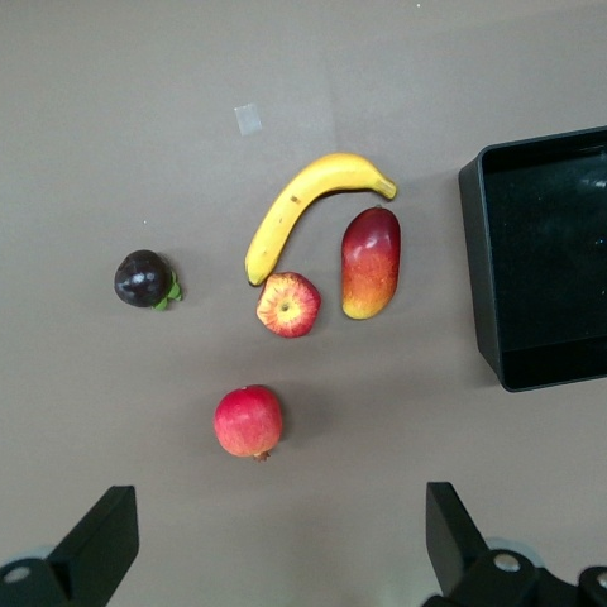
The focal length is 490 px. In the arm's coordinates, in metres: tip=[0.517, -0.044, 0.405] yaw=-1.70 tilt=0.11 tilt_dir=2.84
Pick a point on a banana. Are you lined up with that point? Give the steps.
Banana: pixel (335, 171)
Spot straight below the gripper: (312, 302)
Gap right in the picture: about 0.027 m
Gap up in the picture: about 0.136 m
Picture right, in the arm's axes = (cos(yaw), sin(yaw)) = (cos(-1.70), sin(-1.70)) = (-0.129, -0.992)
Picture up, in the arm's axes = (-sin(yaw), cos(yaw)) = (0.992, -0.129)
Move = gap right * picture right + gap up * picture up = 0.027 * (-0.129, -0.992) + 0.136 * (0.992, -0.129) = (0.131, -0.044) m
Target = tip + move = (0.517, -0.044) + (0.131, -0.044) = (0.648, -0.088) m
Distance to move = sqrt(0.131^2 + (-0.044)^2) = 0.138 m
Lined up (within 0.02 m)? 0.138 >= 0.02, so no
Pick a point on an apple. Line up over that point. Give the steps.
Apple: pixel (288, 304)
Spot straight below the gripper: (312, 302)
Gap right in the picture: about -0.024 m
Gap up in the picture: about 0.000 m
Picture right, in the arm's axes = (cos(yaw), sin(yaw)) = (cos(-1.70), sin(-1.70)) = (-0.129, -0.992)
Picture up, in the arm's axes = (-sin(yaw), cos(yaw)) = (0.992, -0.129)
Move = gap right * picture right + gap up * picture up = -0.024 * (-0.129, -0.992) + 0.000 * (0.992, -0.129) = (0.003, 0.024) m
Target = tip + move = (0.517, -0.044) + (0.003, 0.024) = (0.520, -0.020) m
Distance to move = sqrt(0.003^2 + 0.024^2) = 0.024 m
Lined up before the move (within 0.02 m)? 0.024 >= 0.02, so no
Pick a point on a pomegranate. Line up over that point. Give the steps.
Pomegranate: pixel (249, 411)
Spot straight below the gripper: (312, 302)
Gap right in the picture: about -0.070 m
Gap up in the picture: about -0.119 m
Picture right, in the arm's axes = (cos(yaw), sin(yaw)) = (cos(-1.70), sin(-1.70)) = (-0.129, -0.992)
Picture up, in the arm's axes = (-sin(yaw), cos(yaw)) = (0.992, -0.129)
Move = gap right * picture right + gap up * picture up = -0.070 * (-0.129, -0.992) + (-0.119) * (0.992, -0.129) = (-0.109, 0.085) m
Target = tip + move = (0.517, -0.044) + (-0.109, 0.085) = (0.408, 0.041) m
Distance to move = sqrt((-0.109)^2 + 0.085^2) = 0.138 m
Lined up before the move (within 0.02 m)? 0.138 >= 0.02, so no
